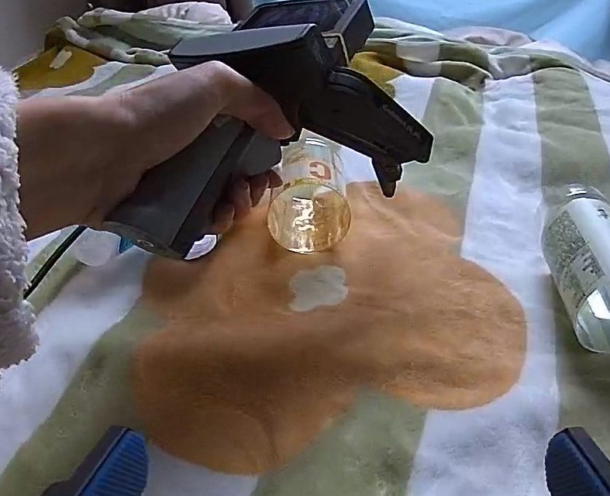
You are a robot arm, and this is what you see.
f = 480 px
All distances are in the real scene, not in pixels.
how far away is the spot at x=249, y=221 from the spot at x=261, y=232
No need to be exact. ~20 mm
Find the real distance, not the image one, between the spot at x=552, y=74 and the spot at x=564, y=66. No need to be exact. ~49 mm
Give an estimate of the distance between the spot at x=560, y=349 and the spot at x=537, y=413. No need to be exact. ~53 mm
